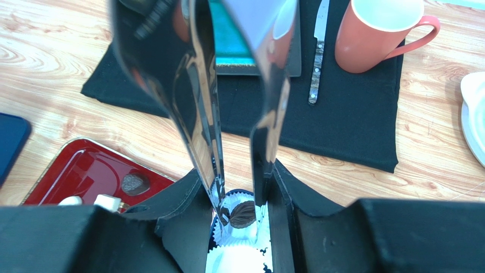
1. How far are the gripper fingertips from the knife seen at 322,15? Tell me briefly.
Something like 37.3 cm.
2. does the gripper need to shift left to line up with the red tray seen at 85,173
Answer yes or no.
yes
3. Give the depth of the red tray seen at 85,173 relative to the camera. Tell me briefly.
Maybe 34.2 cm.
